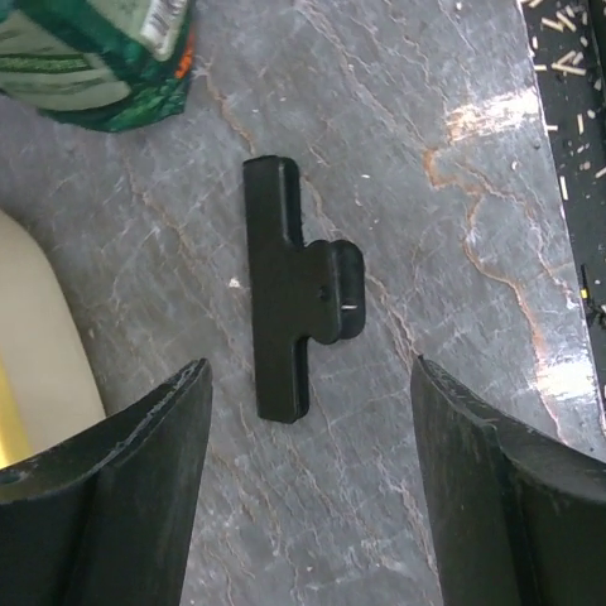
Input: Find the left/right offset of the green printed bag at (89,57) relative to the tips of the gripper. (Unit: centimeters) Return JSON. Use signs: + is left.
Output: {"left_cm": 6.9}
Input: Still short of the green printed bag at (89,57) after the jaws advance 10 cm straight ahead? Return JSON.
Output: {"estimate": false}
